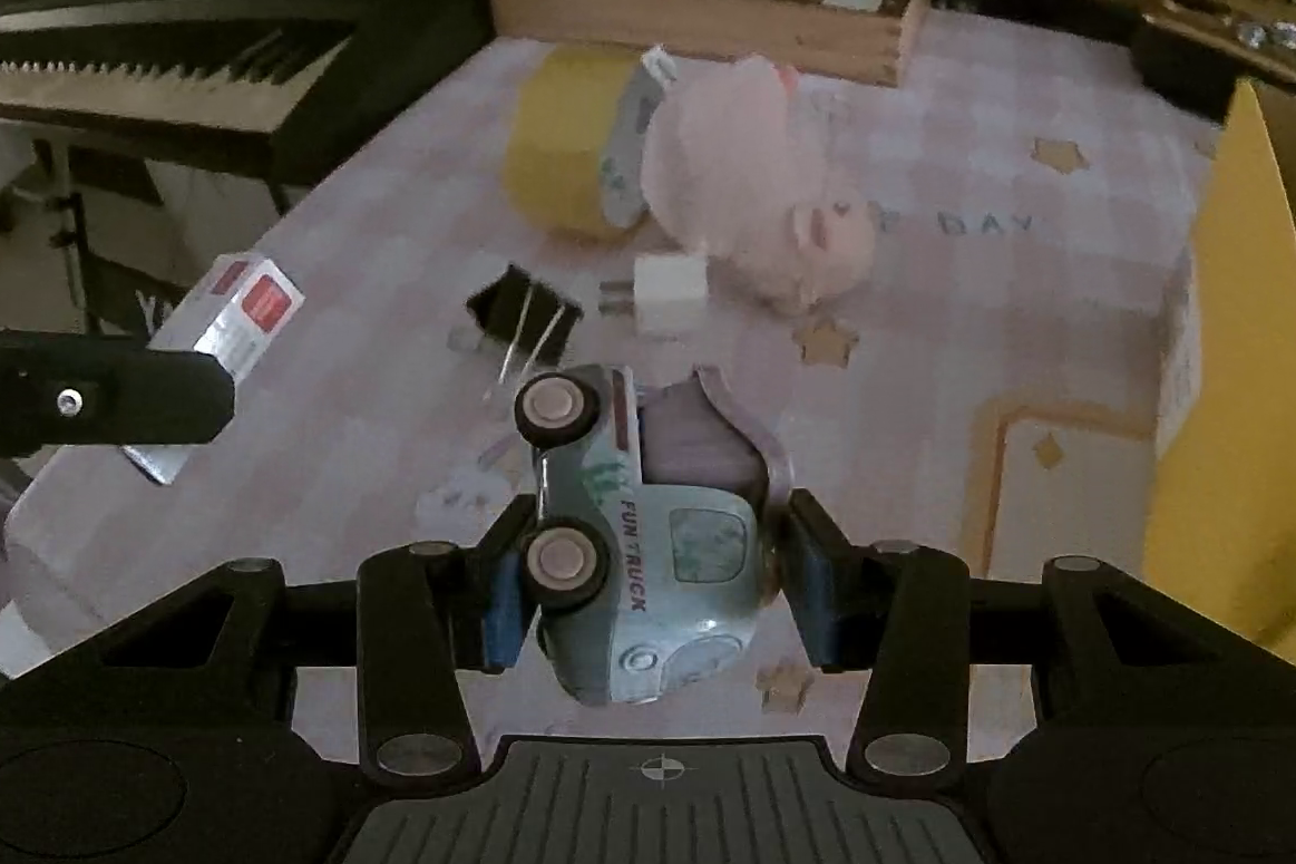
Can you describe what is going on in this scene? A black gripper has its two fingers on either side of a toy truck lying on its side on a pink and white checked cloth. Beyond it are a binder clip, a white plug, a pink plush toy and a yellow cylindrical object. A piano-style keyboard is at the upper left, and something yellow stands at the right edge.
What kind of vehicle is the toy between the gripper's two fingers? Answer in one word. Truck
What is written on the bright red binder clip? The binder clip is black, with no visible writing.
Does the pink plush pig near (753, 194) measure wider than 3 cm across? yes
